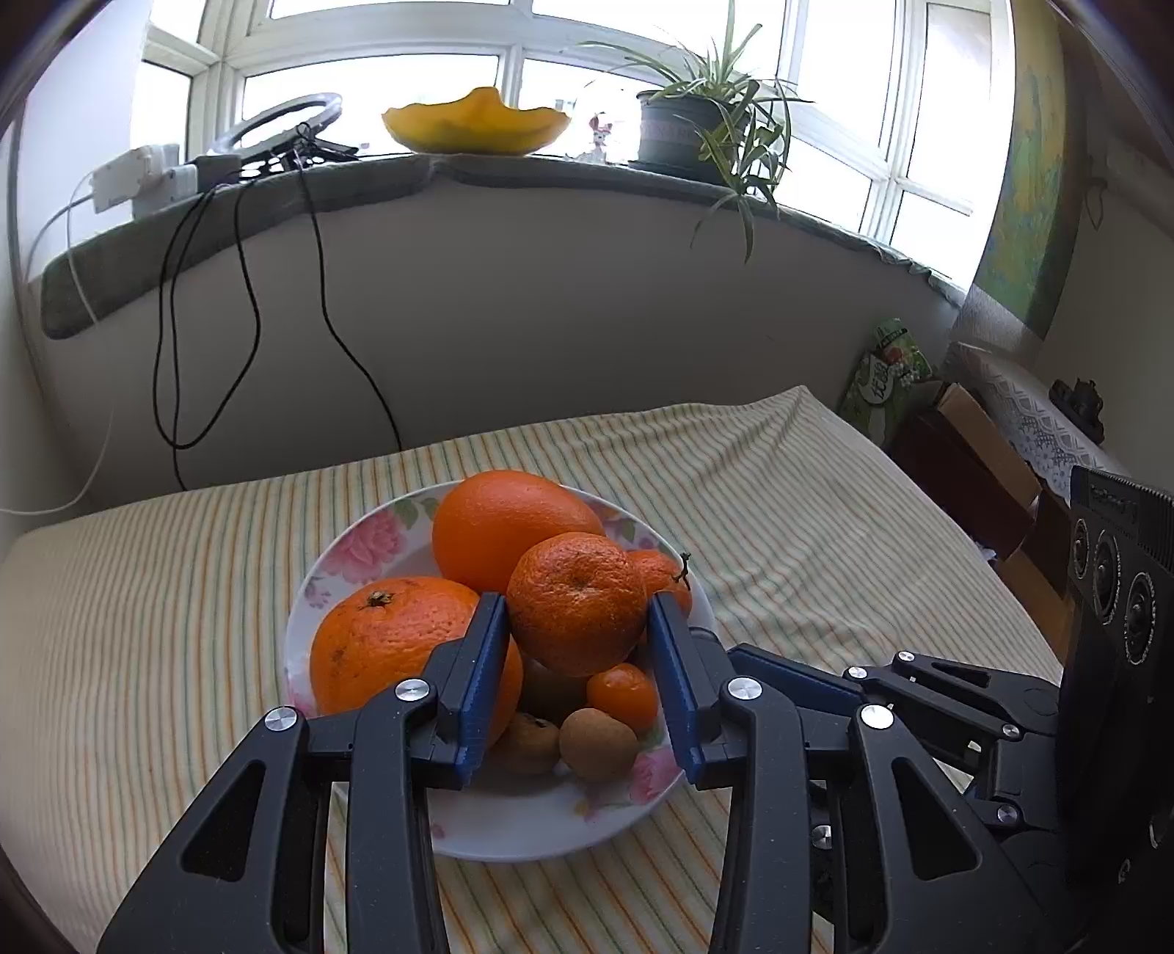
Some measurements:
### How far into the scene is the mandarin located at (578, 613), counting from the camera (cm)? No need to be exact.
10 cm

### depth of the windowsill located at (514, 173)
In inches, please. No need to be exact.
13 in

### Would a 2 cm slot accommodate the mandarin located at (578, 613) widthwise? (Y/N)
N

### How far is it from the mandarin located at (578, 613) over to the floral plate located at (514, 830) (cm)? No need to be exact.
8 cm

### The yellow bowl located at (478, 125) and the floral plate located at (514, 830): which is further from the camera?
The yellow bowl

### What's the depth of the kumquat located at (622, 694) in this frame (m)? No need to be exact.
0.15 m

